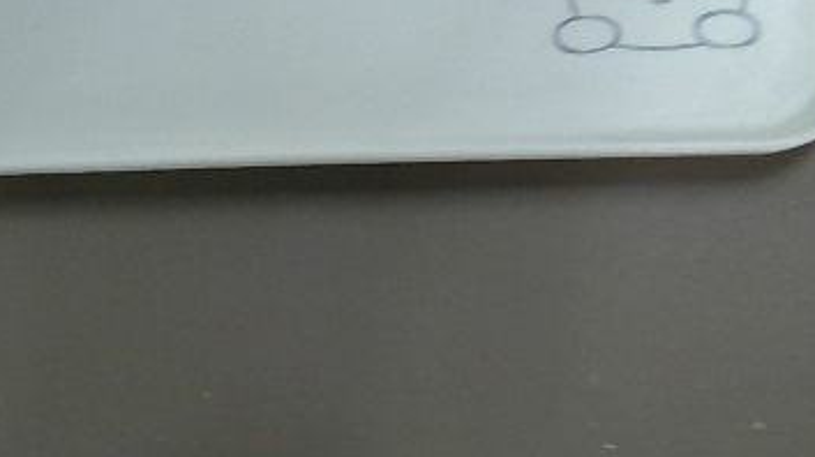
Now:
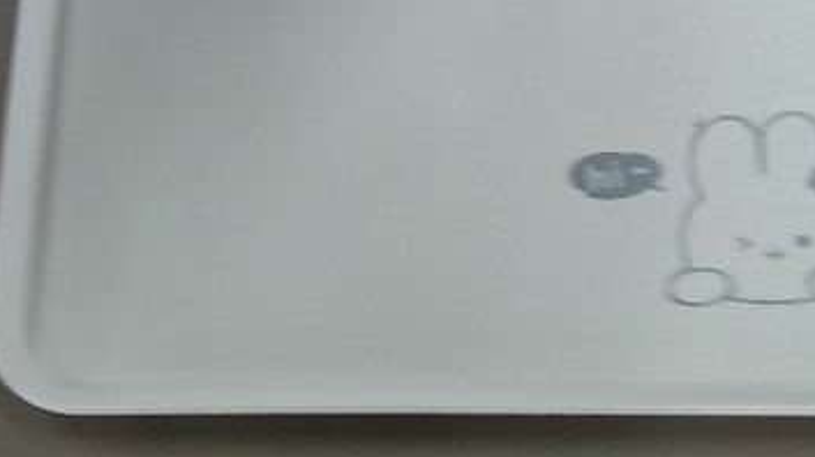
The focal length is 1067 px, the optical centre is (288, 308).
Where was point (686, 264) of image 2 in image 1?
[574, 12]
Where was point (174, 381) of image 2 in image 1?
[58, 143]
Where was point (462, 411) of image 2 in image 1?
[350, 160]
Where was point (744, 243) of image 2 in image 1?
out of view
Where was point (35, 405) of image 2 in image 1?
out of view
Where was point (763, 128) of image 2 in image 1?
out of view
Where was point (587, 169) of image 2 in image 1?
out of view
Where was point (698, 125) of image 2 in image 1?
out of view
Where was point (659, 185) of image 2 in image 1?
out of view
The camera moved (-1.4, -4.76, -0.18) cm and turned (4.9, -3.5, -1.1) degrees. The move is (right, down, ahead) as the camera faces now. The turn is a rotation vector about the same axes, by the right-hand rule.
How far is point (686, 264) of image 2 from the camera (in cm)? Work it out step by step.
Match in image 1: (574, 12)
Lens distortion: small
Without the rotation = (574, 12) rotated by (-4.9, 3.5, 1.1) degrees = (644, 110)
Parallax in y = 110 − 264 = -154 px
Pixels from centre = 110 − 308 = -198 px
Depth = (focal length × move down − pixels from centre × move ahead) / parallax = (1067 × (-4.76) − (-198) × (-0.18)) / (-154) = (-5078.92 − 35.64) / (-154) = -5114.56 / (-154) = 33.2 cm
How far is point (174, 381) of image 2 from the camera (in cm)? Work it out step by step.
Match in image 1: (58, 143)
Lens distortion: small
Without the rotation = (58, 143) rotated by (-4.9, 3.5, 1.1) degrees = (130, 233)
Parallax in y = 233 − 381 = -148 px
Pixels from centre = 233 − 308 = -75 px
Depth = (focal length × move down − pixels from centre × move ahead) / parallax = (1067 × (-4.76) − (-75) × (-0.18)) / (-148) = (-5078.92 − 13.5) / (-148) = -5092.42 / (-148) = 34.4 cm
